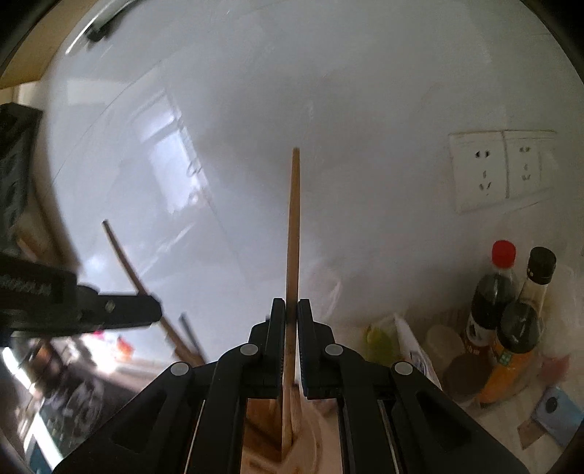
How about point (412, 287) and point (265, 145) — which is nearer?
point (265, 145)

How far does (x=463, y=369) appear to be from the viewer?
0.578 feet

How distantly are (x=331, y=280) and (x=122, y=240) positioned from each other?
0.326 metres

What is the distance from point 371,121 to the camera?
0.188 m

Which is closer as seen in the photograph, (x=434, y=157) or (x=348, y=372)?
(x=348, y=372)

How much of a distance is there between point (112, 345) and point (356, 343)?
0.671 m

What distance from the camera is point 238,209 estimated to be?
0.807 feet

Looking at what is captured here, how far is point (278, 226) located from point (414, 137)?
0.180m

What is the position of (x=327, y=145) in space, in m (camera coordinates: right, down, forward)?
(0.036, -0.103, 0.206)

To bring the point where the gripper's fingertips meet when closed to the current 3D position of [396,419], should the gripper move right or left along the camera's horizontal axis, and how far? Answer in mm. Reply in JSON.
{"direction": "right", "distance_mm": 32}

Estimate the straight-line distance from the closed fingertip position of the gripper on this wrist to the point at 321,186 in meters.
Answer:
0.143

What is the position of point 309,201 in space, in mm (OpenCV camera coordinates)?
(19, -50, 234)

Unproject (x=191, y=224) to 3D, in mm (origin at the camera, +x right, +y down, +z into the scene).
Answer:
(-125, -31, 261)

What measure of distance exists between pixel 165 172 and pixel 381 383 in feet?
0.956

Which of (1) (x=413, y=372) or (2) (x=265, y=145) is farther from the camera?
(2) (x=265, y=145)

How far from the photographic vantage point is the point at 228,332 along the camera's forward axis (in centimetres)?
33.9

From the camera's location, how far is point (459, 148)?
177 millimetres

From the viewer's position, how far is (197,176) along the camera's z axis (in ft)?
0.769

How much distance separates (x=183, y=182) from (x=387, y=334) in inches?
11.93

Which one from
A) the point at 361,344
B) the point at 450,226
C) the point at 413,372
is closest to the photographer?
the point at 413,372

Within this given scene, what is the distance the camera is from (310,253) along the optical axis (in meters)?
0.260

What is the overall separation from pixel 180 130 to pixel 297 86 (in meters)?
0.141

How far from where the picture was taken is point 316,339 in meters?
0.089

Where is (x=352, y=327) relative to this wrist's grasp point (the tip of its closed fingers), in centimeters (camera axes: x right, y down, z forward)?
(7.9, 6.9, 15.1)

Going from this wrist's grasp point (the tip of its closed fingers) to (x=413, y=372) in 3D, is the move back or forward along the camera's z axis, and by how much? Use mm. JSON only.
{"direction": "back", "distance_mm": 67}

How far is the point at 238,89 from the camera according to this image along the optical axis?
0.614 ft

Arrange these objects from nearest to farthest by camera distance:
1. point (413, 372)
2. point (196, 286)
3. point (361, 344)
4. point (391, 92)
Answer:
point (413, 372) → point (391, 92) → point (361, 344) → point (196, 286)
